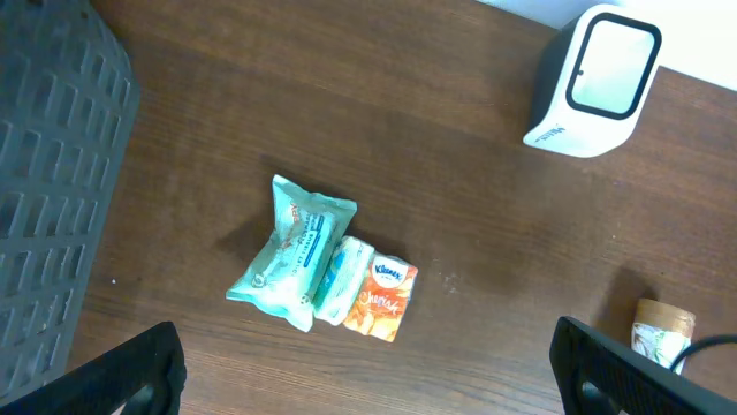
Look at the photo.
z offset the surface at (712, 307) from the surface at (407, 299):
7.7 centimetres
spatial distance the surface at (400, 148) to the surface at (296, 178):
11.0 centimetres
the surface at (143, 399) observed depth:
8.3 centimetres
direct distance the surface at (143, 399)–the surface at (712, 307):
57.0 centimetres
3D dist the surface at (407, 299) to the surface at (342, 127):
18.2 centimetres
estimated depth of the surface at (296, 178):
37.2 centimetres
